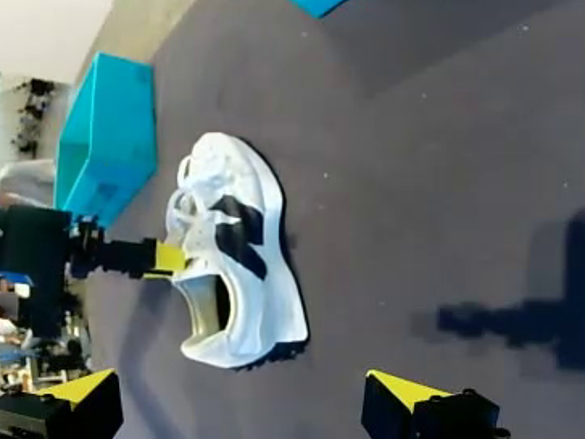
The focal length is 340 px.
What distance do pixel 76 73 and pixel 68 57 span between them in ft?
1.283

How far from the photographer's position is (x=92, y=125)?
20.93 inches

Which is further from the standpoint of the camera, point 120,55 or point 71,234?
point 120,55

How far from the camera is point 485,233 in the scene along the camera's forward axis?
241mm

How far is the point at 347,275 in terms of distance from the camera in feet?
1.061

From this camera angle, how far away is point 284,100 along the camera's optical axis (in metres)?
0.402

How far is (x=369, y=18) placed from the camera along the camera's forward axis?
325mm

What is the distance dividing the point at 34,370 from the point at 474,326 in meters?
5.329

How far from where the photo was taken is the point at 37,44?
153.47 inches

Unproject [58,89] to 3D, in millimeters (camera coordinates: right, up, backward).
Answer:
(-4732, 2903, -5505)

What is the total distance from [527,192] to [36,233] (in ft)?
1.303

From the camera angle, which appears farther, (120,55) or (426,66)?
(120,55)

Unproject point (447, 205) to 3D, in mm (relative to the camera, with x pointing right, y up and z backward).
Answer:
(131, 14, -265)

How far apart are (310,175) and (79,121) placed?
2.427 feet

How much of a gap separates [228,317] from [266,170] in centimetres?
17.2

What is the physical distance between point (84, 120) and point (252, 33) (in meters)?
0.581

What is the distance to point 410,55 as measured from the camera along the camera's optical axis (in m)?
0.294

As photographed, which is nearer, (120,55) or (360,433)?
(360,433)

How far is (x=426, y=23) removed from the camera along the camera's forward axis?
28.1 centimetres

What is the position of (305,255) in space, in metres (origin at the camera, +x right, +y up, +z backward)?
(0.014, -0.038, -0.360)

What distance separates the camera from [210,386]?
44.6cm

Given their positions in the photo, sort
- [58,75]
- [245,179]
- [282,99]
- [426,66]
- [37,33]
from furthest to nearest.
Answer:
[58,75]
[37,33]
[282,99]
[245,179]
[426,66]

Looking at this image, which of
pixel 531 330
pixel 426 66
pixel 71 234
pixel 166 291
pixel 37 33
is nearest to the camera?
pixel 531 330
